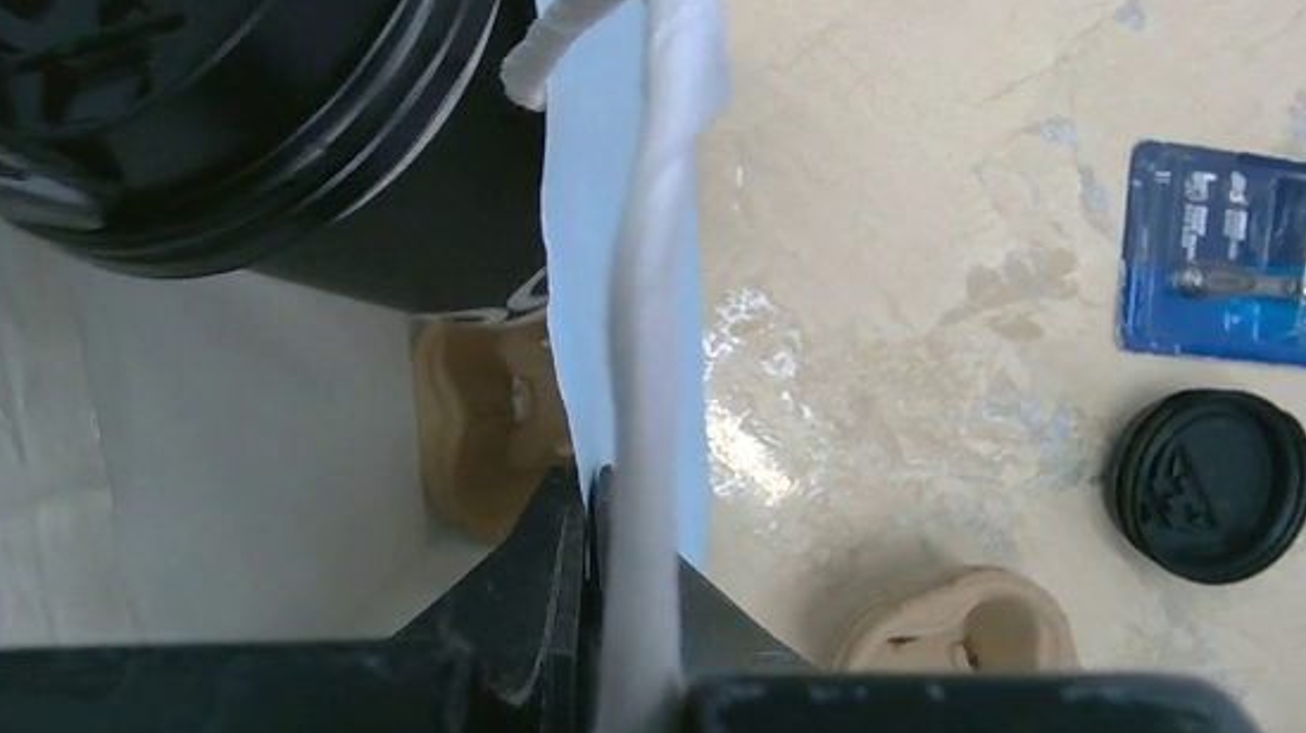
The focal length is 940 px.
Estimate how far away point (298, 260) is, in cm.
11.9
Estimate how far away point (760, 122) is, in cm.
43.0
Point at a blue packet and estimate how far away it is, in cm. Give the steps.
Pixel: (1235, 236)
Edges: (1228, 357), (1246, 155)
Size in pixels = sqrt((1246 - 1228)^2 + (357 - 155)^2) = 203 px
Physical size ≈ 10.1 cm
Depth = focal length * physical size / size in pixels = 940 * 10.1 / 203 = 46.8 cm
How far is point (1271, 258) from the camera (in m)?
0.461
